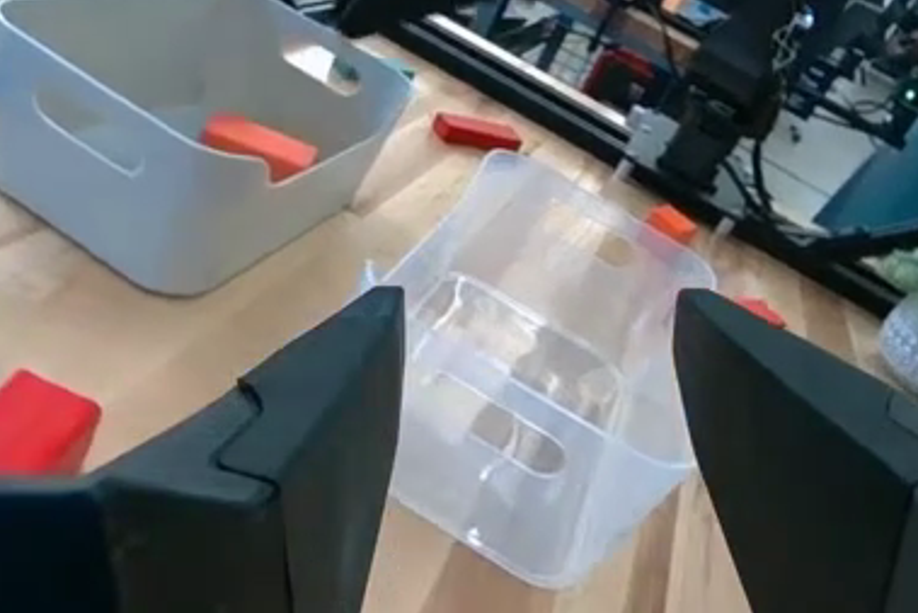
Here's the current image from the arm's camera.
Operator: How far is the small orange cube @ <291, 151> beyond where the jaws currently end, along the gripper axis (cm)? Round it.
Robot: approx. 32 centimeters
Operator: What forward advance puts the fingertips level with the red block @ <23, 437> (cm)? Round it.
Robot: approx. 9 centimeters
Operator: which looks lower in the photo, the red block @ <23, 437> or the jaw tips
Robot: the red block @ <23, 437>
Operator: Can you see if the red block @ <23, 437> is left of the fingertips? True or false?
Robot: true
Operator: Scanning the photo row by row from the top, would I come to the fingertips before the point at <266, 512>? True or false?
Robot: true
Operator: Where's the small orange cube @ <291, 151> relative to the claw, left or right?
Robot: left
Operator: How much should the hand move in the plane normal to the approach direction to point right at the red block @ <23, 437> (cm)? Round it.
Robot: 15 centimeters left, 9 centimeters down
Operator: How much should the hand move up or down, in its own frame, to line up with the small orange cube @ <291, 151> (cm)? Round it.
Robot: 7 centimeters down
